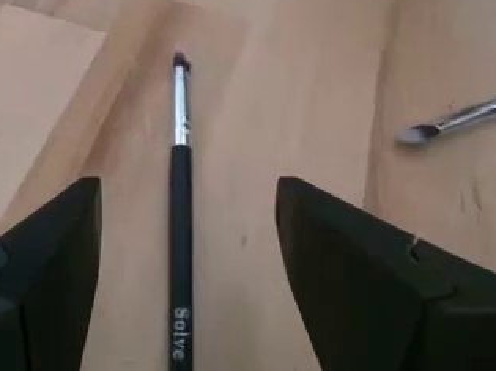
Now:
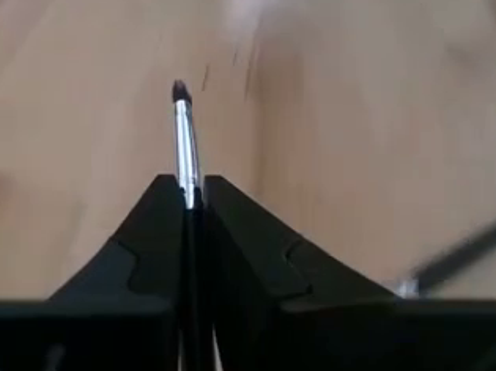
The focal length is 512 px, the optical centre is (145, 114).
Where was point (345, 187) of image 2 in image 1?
[476, 22]
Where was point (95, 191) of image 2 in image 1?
[256, 15]
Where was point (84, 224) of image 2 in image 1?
[249, 37]
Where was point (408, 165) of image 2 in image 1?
out of view
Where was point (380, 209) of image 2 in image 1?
out of view
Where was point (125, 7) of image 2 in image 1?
out of view
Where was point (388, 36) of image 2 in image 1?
out of view
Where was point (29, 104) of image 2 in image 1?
out of view
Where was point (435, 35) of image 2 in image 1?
out of view
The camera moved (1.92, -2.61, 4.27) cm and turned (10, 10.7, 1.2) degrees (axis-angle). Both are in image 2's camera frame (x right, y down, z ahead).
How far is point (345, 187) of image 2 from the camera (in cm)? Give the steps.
Match in image 1: (476, 22)
Lens distortion: small
With the camera's turn undone = (476, 22) rotated by (-10, -10.7, -1.2) degrees = (349, 112)
Disparity in y = 112 - 187 = -75 px
Pixels from centre = 112 - 114 = -2 px
Depth = (focal length * move down - pixels from centre * move ahead) / disparity = (512 * (-2.61) - (-2) * 4.27) / (-75) = (-1336.32 - (-8.54)) / (-75) = -1327.78 / (-75) = 17.7 cm
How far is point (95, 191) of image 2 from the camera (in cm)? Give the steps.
Match in image 1: (256, 15)
Lens distortion: small
With the camera's turn undone = (256, 15) rotated by (-10, -10.7, -1.2) degrees = (156, 106)
Disparity in y = 106 - 191 = -85 px
Pixels from centre = 106 - 114 = -8 px
Depth = (focal length * move down - pixels from centre * move ahead) / disparity = (512 * (-2.61) - (-8) * 4.27) / (-85) = (-1336.32 - (-34.16)) / (-85) = -1302.16 / (-85) = 15.3 cm
